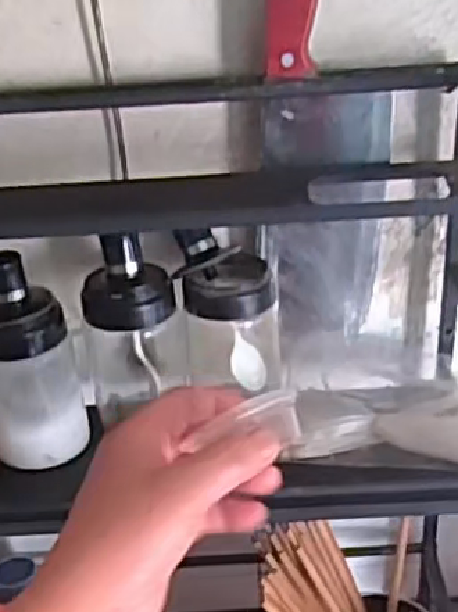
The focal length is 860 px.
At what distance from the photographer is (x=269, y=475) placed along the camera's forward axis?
1.473 feet

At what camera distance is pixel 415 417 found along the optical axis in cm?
56.9

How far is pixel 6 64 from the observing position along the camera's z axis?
56.2cm

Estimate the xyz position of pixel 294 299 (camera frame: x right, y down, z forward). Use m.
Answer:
(0.046, -0.004, 0.609)

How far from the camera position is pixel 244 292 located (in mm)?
553

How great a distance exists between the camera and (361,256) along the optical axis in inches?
23.02

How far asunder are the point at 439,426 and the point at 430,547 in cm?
20.2

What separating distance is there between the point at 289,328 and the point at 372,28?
20.8 cm

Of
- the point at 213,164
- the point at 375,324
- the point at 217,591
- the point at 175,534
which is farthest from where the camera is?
the point at 217,591

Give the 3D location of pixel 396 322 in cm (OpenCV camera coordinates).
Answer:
(12.5, 1.3, 64.7)

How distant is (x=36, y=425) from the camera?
55.3cm

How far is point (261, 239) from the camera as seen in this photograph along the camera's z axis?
592 millimetres

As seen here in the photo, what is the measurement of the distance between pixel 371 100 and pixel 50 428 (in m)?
0.29

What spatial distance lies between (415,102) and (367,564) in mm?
429

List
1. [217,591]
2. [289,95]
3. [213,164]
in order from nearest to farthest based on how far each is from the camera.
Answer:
[289,95]
[213,164]
[217,591]

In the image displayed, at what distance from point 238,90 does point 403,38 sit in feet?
0.36

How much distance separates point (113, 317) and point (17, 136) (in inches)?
5.42

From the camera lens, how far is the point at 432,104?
0.58 metres

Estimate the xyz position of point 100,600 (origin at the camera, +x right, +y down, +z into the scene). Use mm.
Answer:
(-55, 125, 355)

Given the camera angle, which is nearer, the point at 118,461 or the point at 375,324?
the point at 118,461

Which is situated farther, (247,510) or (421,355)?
(421,355)

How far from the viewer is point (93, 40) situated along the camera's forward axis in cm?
54.5

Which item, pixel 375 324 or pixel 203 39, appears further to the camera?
pixel 375 324
